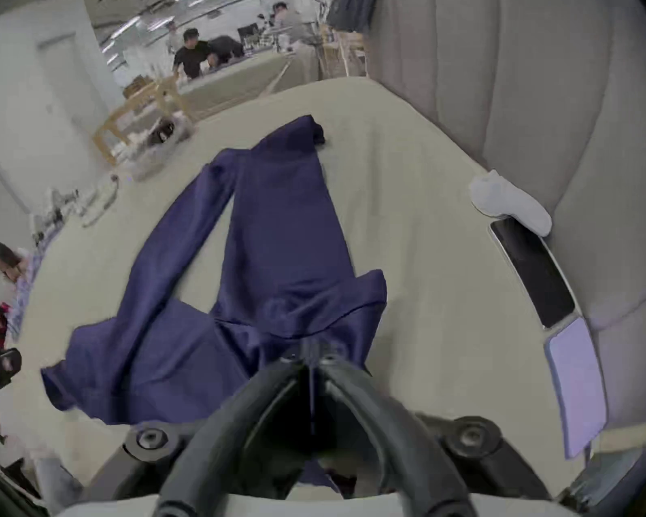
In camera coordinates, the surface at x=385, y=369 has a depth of 0.206 m.
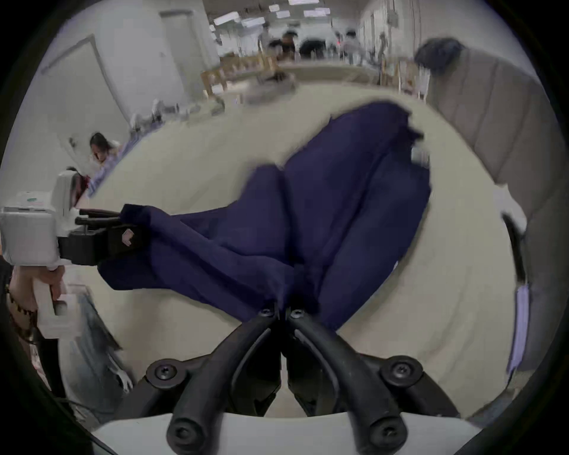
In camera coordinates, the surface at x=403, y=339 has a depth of 0.113 m.
